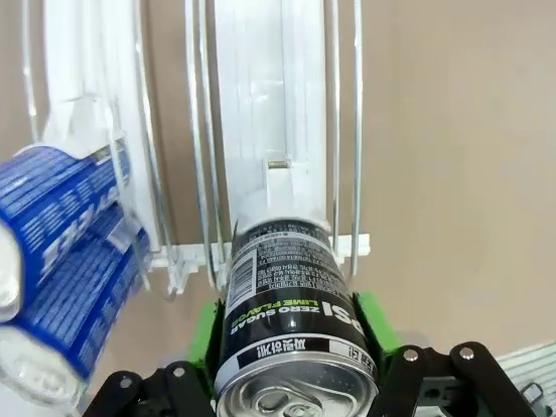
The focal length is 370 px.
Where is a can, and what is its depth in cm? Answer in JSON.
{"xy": [297, 373], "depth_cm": 9.4}
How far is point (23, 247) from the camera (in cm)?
10.4
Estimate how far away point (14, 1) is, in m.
0.19
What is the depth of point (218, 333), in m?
0.12
